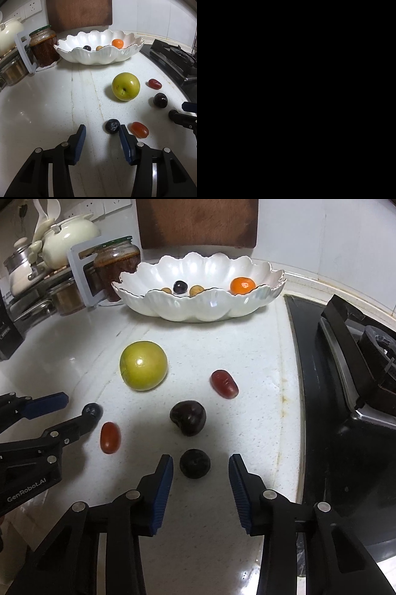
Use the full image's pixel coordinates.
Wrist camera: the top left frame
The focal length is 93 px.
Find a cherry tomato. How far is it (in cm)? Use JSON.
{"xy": [139, 129], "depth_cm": 11.8}
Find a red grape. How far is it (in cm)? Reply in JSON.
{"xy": [155, 83], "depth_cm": 17.4}
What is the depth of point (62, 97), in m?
0.178
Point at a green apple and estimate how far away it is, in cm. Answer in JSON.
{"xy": [125, 86], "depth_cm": 13.6}
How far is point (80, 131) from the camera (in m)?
0.101
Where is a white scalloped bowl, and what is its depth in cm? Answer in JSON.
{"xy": [100, 55], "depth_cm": 18.0}
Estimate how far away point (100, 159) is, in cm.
10.9
